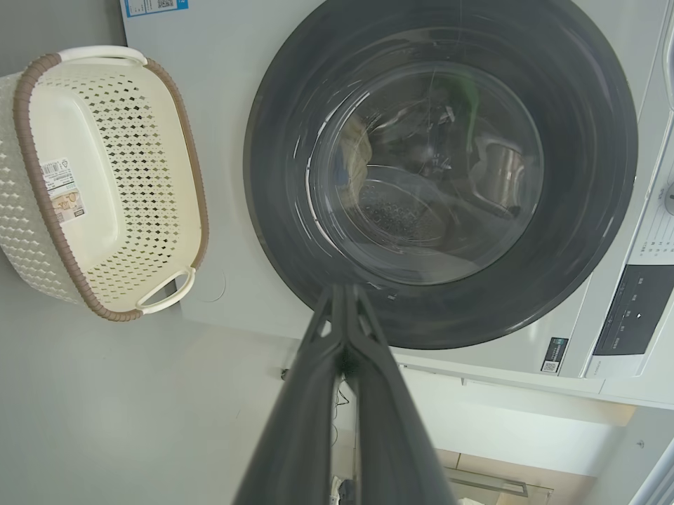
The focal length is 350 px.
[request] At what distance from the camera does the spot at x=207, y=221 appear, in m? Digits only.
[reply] 0.512
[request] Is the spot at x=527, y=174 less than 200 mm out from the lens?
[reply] no
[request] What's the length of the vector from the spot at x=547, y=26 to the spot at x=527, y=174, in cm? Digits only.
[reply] 16.6
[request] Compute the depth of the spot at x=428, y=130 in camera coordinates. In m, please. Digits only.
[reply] 0.458
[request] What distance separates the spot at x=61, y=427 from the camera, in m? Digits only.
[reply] 0.464
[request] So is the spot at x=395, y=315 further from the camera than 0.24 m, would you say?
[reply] yes
